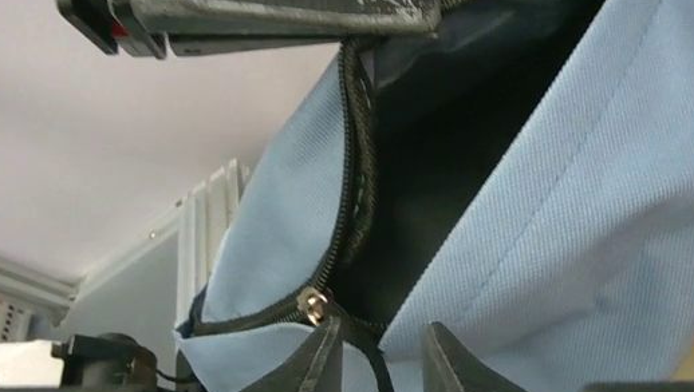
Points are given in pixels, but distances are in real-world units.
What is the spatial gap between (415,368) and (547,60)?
12.0cm

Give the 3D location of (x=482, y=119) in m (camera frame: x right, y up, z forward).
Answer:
(0.051, 0.028, 0.212)

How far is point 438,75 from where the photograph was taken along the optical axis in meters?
0.198

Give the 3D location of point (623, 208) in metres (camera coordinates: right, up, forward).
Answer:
(0.074, -0.003, 0.151)

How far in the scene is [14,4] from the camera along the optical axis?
1.625ft

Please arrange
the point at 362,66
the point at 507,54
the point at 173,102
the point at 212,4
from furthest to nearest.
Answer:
the point at 173,102 → the point at 507,54 → the point at 362,66 → the point at 212,4

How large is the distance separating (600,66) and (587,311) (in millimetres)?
76

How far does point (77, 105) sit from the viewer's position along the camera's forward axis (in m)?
0.578

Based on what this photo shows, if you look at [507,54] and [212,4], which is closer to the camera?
[212,4]

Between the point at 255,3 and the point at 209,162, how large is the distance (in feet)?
1.726

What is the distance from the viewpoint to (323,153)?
18.2cm

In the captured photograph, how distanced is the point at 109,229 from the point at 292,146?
1.936ft

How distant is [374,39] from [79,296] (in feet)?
2.299

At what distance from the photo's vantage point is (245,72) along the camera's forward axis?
579 millimetres

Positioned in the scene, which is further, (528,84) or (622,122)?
(528,84)

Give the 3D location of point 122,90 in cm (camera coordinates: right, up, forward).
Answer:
(-21.5, 10.2, 57.3)

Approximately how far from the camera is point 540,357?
18.6 cm

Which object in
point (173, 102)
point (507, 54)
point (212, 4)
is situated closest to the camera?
point (212, 4)

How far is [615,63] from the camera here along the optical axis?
15.5 centimetres

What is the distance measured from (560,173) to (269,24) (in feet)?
0.286

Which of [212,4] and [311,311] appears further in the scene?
[311,311]

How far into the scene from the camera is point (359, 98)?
16.9cm

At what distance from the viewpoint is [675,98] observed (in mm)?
156
